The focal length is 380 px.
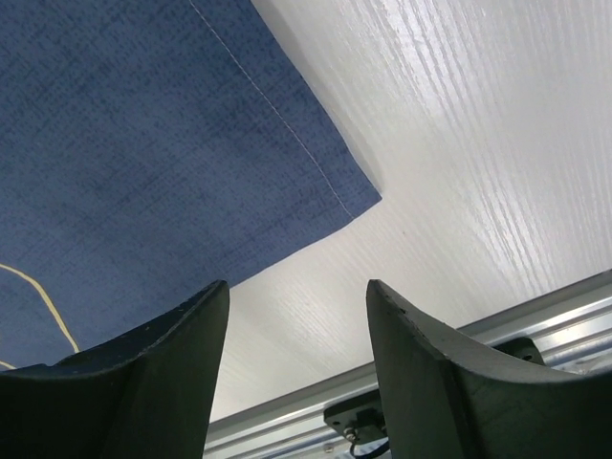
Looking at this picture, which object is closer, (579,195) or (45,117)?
(45,117)

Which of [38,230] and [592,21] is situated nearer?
[592,21]

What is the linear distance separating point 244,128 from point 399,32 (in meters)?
0.08

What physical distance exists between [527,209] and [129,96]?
227 millimetres

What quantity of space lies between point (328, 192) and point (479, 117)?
0.09 meters

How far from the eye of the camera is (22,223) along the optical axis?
21.7cm

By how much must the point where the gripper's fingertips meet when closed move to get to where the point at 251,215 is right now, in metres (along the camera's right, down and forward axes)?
(-0.028, -0.030, 0.070)

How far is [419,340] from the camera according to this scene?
0.282ft

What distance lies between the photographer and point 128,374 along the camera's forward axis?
63mm

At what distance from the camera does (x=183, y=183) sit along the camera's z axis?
204 millimetres

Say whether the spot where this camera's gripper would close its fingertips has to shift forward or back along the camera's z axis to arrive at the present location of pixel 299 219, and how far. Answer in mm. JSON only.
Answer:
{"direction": "forward", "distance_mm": 71}

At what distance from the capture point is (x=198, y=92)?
0.17 m

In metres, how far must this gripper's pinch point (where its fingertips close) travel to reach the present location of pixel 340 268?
0.10

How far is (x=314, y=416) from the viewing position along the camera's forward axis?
0.36 metres

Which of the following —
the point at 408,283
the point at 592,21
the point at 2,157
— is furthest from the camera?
the point at 408,283

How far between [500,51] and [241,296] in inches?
8.12

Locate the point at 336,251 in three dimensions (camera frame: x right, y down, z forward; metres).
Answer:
(0.019, 0.012, 0.238)

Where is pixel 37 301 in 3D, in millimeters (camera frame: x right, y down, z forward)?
(-187, 48, 258)

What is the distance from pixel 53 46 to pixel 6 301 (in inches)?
7.42

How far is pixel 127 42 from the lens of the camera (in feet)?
0.53

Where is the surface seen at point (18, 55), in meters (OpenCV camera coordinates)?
(-0.127, -0.078, 0.164)

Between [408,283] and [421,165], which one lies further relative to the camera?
[408,283]

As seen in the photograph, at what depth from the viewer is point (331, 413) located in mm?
360

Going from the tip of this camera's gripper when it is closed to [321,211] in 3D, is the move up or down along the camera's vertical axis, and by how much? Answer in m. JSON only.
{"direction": "up", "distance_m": 0.032}

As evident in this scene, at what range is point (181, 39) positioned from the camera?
0.528 feet

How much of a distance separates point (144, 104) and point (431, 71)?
136mm

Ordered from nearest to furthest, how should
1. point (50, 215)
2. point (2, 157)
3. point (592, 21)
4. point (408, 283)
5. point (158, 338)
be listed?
point (158, 338)
point (592, 21)
point (2, 157)
point (50, 215)
point (408, 283)
